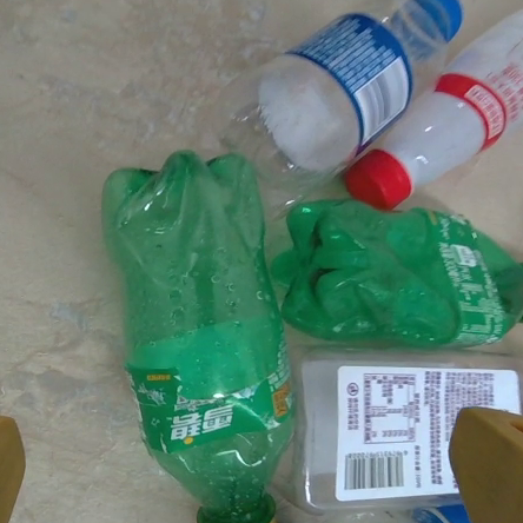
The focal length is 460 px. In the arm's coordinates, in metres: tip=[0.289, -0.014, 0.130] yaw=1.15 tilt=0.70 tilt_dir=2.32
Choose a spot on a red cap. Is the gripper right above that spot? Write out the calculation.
Red cap: pixel (378, 181)
Where the gripper would land: (174, 399)
Gap right in the image ≈ 0.101 m
Gap up in the image ≈ 0.095 m
Image right, in the arm's axes = (cos(yaw), sin(yaw)) = (cos(1.15), sin(1.15)) = (0.408, 0.913)
Image up, in the arm's axes = (-sin(yaw), cos(yaw)) = (-0.913, 0.408)
Move = gap right · image right + gap up · image up = 0.101 · (0.408, 0.913) + 0.095 · (-0.913, 0.408) = (-0.046, 0.131) m
Target = tip + move = (0.289, -0.014) + (-0.046, 0.131) = (0.243, 0.117) m
Distance to move = √((-0.046)² + 0.131²) = 0.139 m
Lined up (within 0.02 m)? 0.139 ≥ 0.02, so no
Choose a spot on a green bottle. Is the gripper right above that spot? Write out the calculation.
Green bottle: pixel (207, 368)
Where the gripper would land: (174, 399)
Gap right in the image ≈ 0.011 m
Gap up in the image ≈ 0.010 m
Image right, in the arm's axes = (cos(yaw), sin(yaw)) = (cos(1.15), sin(1.15)) = (0.408, 0.913)
Image up, in the arm's axes = (-sin(yaw), cos(yaw)) = (-0.913, 0.408)
Move = gap right · image right + gap up · image up = 0.011 · (0.408, 0.913) + 0.010 · (-0.913, 0.408) = (-0.005, 0.014) m
Target = tip + move = (0.289, -0.014) + (-0.005, 0.014) = (0.284, 0.000) m
Distance to move = √((-0.005)² + 0.014²) = 0.015 m
Lined up (within 0.02 m)? 0.015 < 0.02, so yes
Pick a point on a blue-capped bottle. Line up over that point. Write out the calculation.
Blue-capped bottle: pixel (302, 113)
Where the gripper would land: (174, 399)
Gap right in the image ≈ 0.048 m
Gap up in the image ≈ 0.108 m
Image right, in the arm's axes = (cos(yaw), sin(yaw)) = (cos(1.15), sin(1.15)) = (0.408, 0.913)
Image up, in the arm's axes = (-sin(yaw), cos(yaw)) = (-0.913, 0.408)
Move = gap right · image right + gap up · image up = 0.048 · (0.408, 0.913) + 0.108 · (-0.913, 0.408) = (-0.079, 0.088) m
Target = tip + move = (0.289, -0.014) + (-0.079, 0.088) = (0.210, 0.074) m
Distance to move = √((-0.079)² + 0.088²) = 0.118 m
Lined up already (within 0.02 m)? 0.118 ≥ 0.02, so no
